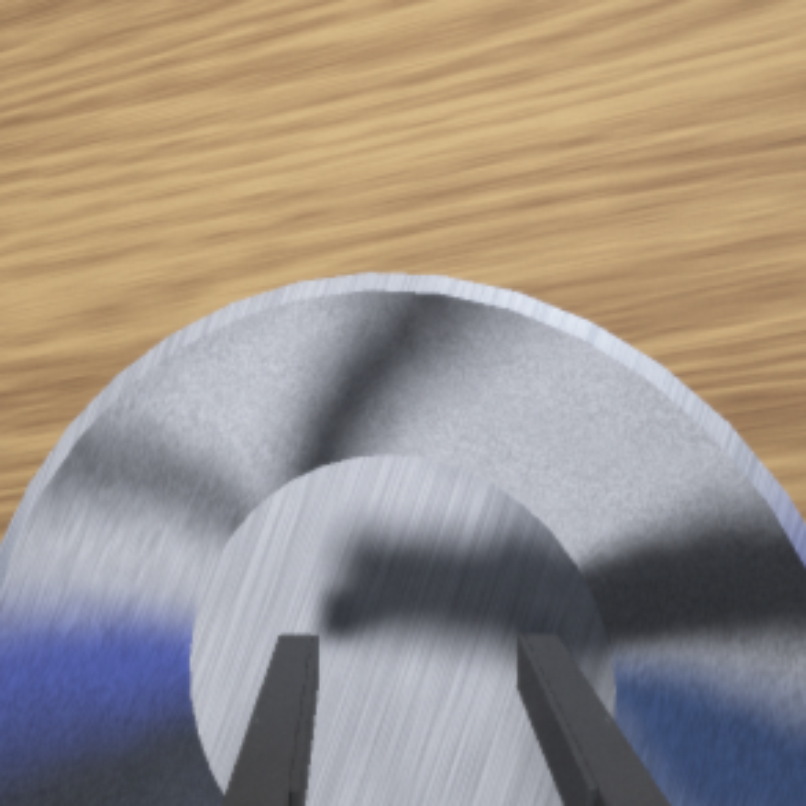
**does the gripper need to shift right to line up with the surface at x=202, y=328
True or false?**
false

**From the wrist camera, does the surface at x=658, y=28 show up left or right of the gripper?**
I'd say right.

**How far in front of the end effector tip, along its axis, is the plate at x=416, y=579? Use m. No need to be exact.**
Roughly 0.01 m ahead of the tips.

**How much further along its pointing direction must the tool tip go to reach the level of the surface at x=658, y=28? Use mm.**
Approx. 25 mm.

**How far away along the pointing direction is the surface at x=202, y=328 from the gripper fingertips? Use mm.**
6 mm in the pointing direction.

